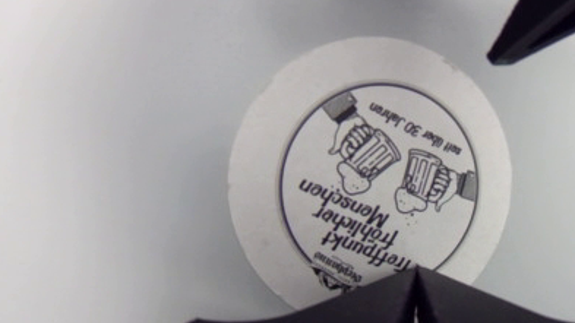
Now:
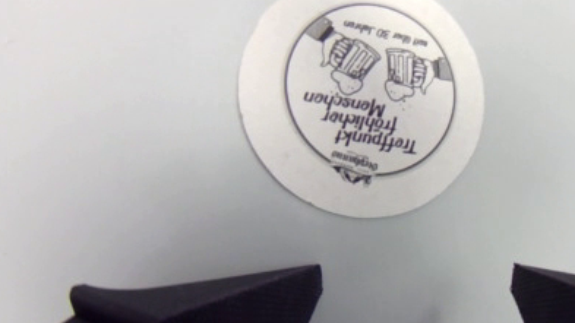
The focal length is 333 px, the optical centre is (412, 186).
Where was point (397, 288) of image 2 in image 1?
out of view
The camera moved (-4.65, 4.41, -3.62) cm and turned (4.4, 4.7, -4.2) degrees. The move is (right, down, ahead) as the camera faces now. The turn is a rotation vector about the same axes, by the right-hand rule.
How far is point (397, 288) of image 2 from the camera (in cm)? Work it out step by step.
Match in image 1: out of view, so can't triangulate
Depth: about 13.0 cm
